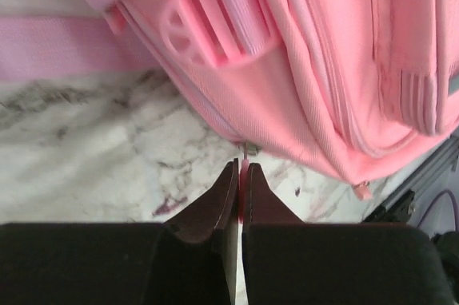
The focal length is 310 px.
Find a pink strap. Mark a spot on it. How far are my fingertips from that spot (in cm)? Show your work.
Where the fingertips would meet: at (244, 169), depth ≈ 14.9 cm
Pink strap: at (40, 46), depth ≈ 14.5 cm
Ahead = object depth - fingertip depth = 14.5 - 14.9 = -0.4 cm
Right of the fingertips ≈ -9.5 cm
Down from the fingertips ≈ -5.8 cm
Straight-line distance = sqrt(ahead^2 + right^2 + down^2) = sqrt((-0.4)^2 + (-9.5)^2 + (-5.8)^2) = 11.1 cm
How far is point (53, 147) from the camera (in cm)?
16.1
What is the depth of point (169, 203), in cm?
22.1
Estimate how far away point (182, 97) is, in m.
0.20
